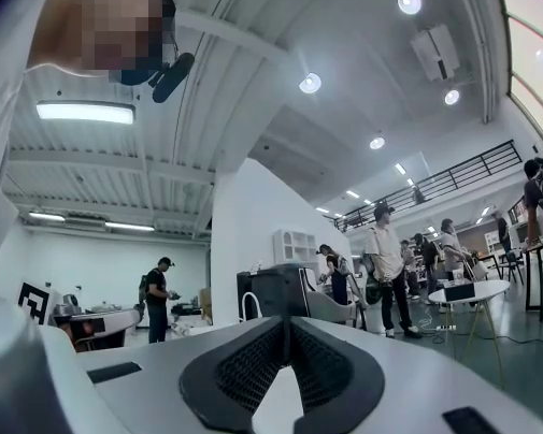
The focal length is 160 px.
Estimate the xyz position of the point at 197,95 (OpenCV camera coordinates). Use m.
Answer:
(-0.729, -1.190, 1.354)

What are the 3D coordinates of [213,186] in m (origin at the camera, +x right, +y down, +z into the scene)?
(-0.873, -0.468, 2.407)

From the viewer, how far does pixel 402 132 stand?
4116mm

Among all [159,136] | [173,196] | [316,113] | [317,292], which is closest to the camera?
[317,292]

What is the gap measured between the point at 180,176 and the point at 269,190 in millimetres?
1774

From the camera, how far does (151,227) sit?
331.0 centimetres

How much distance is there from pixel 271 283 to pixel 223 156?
1687mm

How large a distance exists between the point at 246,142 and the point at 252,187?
1524 mm

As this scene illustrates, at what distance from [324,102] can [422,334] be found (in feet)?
18.512

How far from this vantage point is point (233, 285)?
1627 mm

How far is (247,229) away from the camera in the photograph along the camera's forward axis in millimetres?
2814

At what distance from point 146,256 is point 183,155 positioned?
3202mm

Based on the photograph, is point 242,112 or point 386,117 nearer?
point 242,112

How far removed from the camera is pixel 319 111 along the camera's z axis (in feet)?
14.595

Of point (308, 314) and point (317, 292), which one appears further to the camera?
point (308, 314)

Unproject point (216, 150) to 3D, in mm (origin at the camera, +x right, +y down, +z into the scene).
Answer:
(-736, -889, 2099)

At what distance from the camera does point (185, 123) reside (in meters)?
1.624

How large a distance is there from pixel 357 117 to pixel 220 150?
182.53 inches

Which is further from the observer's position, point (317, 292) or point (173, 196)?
point (173, 196)

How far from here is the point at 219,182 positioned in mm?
2088

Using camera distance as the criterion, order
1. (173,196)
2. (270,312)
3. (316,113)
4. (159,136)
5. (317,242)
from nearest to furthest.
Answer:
(270,312)
(159,136)
(173,196)
(317,242)
(316,113)

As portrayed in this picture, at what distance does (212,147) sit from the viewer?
2.043m

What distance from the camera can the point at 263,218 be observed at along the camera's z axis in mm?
3082
